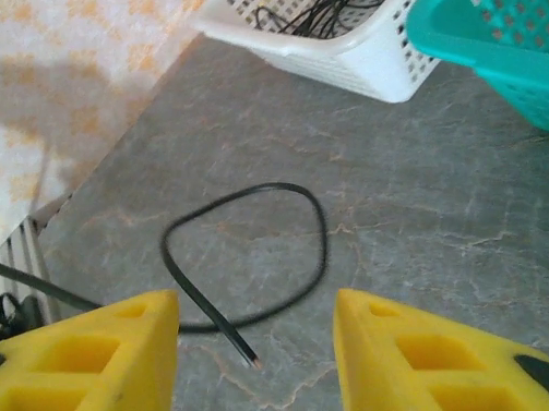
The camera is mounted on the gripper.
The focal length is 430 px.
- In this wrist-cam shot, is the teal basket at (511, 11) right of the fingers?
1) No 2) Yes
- 2
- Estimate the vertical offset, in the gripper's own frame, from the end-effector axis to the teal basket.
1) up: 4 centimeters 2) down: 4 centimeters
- 1
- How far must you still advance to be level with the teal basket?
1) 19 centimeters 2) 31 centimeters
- 1
